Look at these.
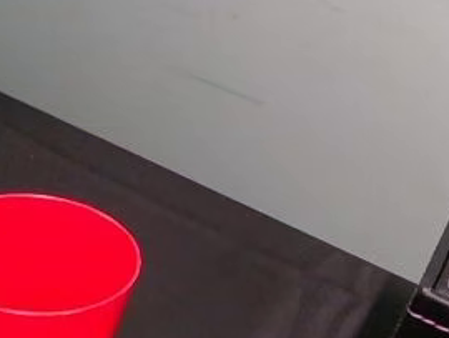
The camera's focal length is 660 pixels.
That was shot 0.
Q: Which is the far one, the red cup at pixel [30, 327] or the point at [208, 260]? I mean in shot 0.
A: The point at [208, 260].
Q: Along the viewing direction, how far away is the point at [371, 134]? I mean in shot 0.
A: Around 684 millimeters.
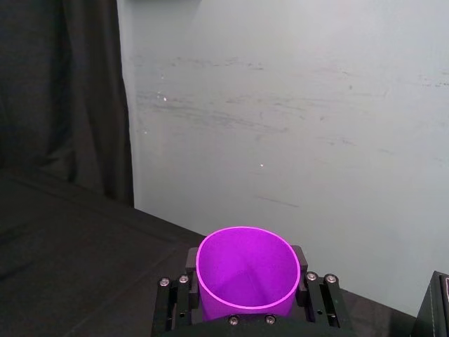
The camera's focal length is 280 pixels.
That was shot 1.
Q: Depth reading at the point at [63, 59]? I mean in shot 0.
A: Around 814 millimeters.
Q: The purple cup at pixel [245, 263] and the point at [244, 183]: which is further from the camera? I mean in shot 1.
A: The point at [244, 183].
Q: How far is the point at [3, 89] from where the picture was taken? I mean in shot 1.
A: Around 663 millimeters.
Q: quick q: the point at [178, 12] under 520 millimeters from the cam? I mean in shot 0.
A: No.
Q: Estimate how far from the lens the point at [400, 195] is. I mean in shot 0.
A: Around 693 millimeters.
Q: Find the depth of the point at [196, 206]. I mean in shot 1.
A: Around 856 millimeters.
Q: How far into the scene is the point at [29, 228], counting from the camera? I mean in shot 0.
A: Around 242 millimeters.
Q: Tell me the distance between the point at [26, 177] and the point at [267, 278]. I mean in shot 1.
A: Around 710 millimeters.
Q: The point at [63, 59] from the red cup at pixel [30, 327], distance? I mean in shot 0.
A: Around 665 millimeters.
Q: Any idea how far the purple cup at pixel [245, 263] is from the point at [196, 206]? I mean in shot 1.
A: Around 679 millimeters.
